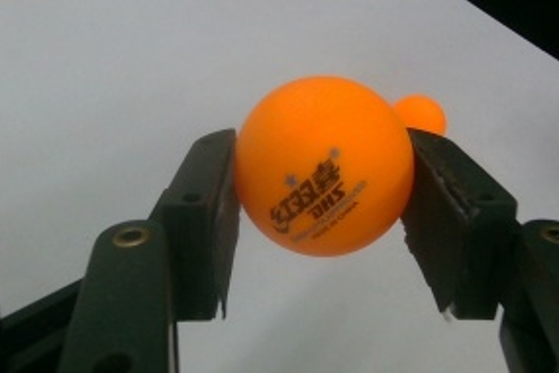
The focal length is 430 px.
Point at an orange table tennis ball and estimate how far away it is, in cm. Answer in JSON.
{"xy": [322, 146], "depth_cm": 6.9}
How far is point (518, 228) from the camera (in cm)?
6.7
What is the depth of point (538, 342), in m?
0.063
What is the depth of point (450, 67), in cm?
39.6
